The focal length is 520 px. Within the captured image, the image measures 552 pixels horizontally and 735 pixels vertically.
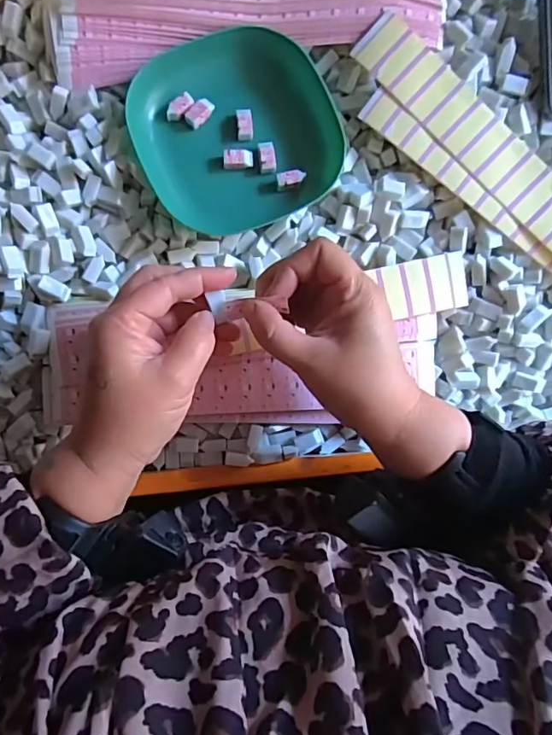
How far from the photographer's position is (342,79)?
387 mm

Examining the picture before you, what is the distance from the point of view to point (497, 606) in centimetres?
23.8

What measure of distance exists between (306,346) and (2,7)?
1.092 ft

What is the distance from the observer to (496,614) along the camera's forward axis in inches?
9.20

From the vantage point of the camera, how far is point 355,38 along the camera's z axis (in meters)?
0.373

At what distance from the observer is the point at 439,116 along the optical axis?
373mm

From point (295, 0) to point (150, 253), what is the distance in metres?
0.202

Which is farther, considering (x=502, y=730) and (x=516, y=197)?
(x=516, y=197)

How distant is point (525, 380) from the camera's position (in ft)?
1.306

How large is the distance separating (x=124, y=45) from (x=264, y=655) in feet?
1.275

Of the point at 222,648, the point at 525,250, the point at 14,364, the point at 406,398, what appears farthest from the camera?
the point at 525,250

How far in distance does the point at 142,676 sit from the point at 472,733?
125 millimetres

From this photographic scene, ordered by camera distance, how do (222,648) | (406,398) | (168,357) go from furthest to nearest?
1. (406,398)
2. (168,357)
3. (222,648)

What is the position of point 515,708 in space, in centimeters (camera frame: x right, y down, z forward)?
(9.0, 12.9, 20.0)

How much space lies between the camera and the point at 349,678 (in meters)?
0.196

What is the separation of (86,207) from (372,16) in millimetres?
241

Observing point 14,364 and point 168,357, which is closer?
point 168,357

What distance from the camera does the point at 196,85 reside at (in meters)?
0.372

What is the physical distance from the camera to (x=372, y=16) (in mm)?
369

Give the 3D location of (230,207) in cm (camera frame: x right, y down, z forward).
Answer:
(-3.5, -11.5, 37.2)

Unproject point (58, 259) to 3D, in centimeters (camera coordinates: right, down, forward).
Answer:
(-15.0, -7.4, 34.4)

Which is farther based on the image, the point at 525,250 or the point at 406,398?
the point at 525,250

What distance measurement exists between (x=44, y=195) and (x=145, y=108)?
0.304ft
